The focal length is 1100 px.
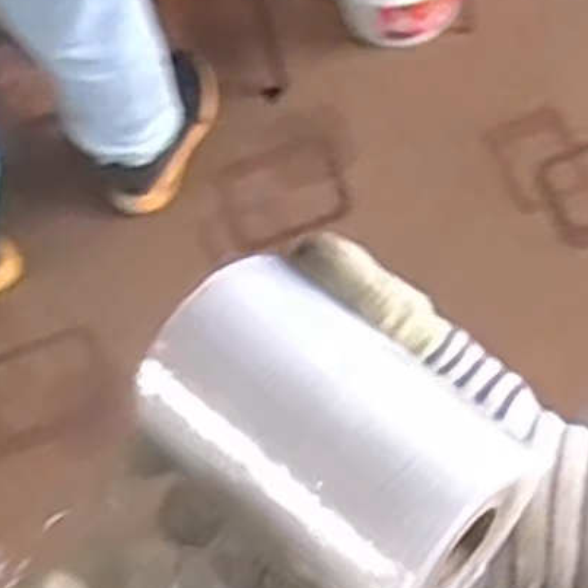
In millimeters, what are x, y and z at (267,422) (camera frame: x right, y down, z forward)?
(-7, 36, 307)

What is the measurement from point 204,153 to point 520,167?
0.45m

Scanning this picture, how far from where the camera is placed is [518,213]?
1.50 meters

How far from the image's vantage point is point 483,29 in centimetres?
158.7

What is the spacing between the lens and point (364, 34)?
161.2 cm

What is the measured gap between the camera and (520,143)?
1.54 metres

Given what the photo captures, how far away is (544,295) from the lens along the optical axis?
1485mm

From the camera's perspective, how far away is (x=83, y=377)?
1.48 metres

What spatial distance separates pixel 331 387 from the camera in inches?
12.13

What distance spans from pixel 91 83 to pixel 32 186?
0.949 ft

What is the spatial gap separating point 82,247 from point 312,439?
1.30 m

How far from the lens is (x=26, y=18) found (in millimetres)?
1191

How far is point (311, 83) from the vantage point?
5.299 ft

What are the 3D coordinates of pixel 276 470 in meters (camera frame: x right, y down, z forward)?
(-0.005, 0.048, 0.302)

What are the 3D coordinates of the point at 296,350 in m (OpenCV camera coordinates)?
(0.001, 0.016, 0.313)
